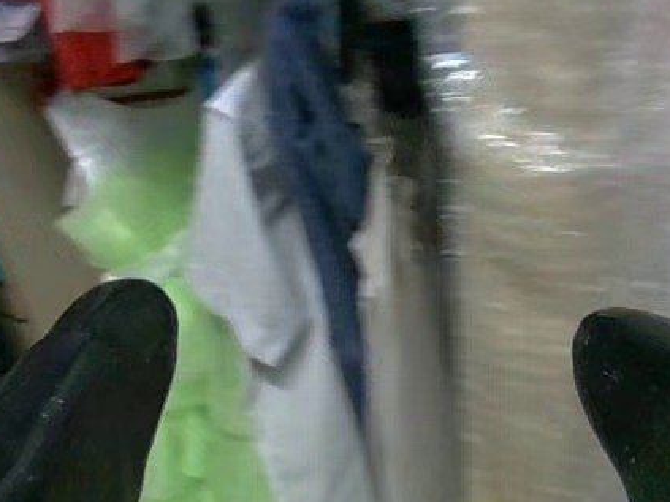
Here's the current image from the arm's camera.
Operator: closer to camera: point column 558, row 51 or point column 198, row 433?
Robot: Point column 558, row 51, by the look of it.
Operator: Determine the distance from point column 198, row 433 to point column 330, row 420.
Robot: Approximately 7.3 inches.
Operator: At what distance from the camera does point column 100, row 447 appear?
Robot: That's 2.8 inches.
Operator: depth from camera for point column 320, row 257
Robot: Approximately 20.9 inches.
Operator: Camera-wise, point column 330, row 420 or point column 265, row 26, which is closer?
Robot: Point column 265, row 26, I think.
